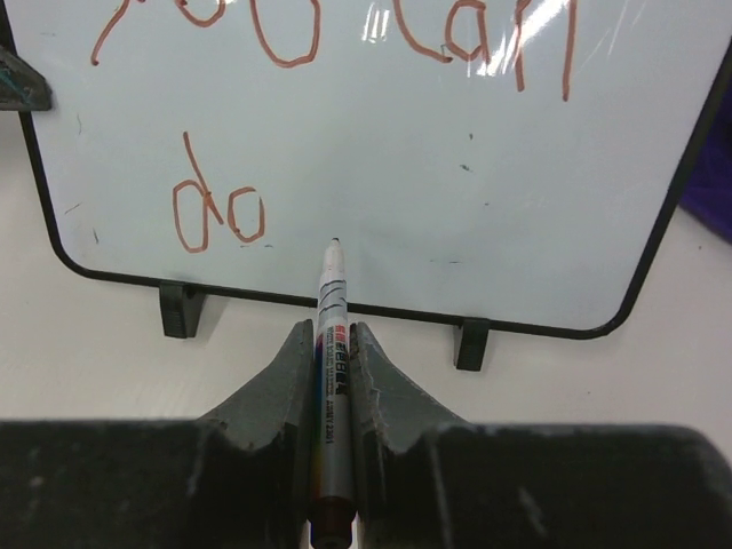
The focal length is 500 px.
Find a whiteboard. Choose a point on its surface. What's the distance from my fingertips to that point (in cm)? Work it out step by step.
Where the fingertips would meet: at (333, 331), depth ≈ 15.0 cm
Whiteboard: at (456, 134), depth ≈ 21.5 cm
Forward = object depth − fingertip depth = 21.5 − 15.0 = 6.5 cm
Right of the fingertips ≈ 5.3 cm
Down from the fingertips ≈ -7.8 cm
Distance = √(forward² + right² + down²) = √(6.5² + 5.3² + (-7.8)²) = 11.5 cm
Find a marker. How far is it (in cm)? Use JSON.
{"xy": [332, 471], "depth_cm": 9.2}
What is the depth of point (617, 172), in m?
0.213
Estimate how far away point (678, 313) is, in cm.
29.6
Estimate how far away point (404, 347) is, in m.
0.282
